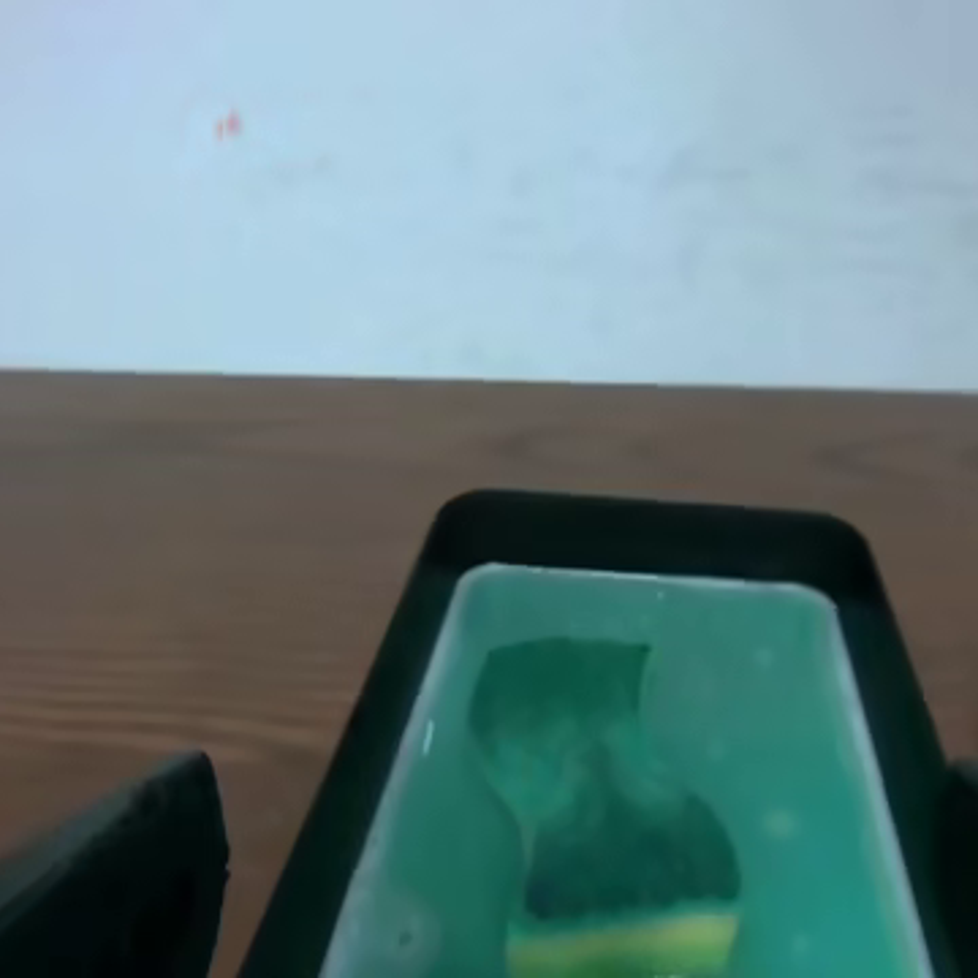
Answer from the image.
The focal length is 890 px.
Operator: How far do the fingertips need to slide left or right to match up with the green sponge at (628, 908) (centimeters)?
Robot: 1.4 centimeters to the right
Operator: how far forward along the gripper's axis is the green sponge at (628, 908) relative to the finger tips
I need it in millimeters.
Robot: 91 millimeters
